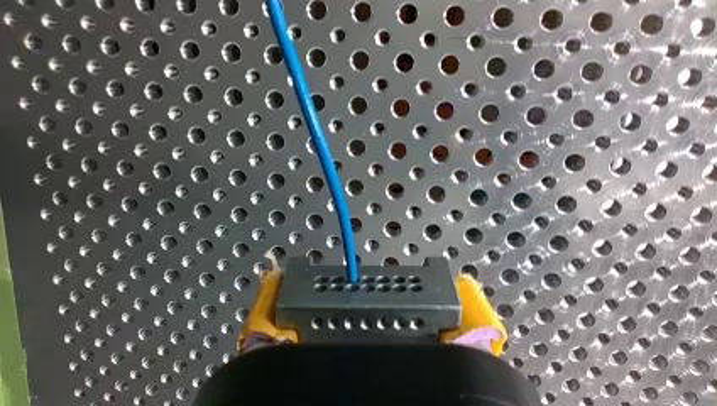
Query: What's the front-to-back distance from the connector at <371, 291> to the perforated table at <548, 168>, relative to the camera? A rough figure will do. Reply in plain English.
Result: Roughly 0.12 m farther from the camera.
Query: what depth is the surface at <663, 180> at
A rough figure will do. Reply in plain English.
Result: That's 0.23 m.
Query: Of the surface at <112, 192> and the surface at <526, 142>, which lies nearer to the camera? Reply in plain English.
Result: The surface at <526, 142> is closer to the camera.
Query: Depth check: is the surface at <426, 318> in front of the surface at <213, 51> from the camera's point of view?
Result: Yes.
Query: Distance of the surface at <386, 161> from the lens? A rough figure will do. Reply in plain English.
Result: I'd estimate 0.25 m.
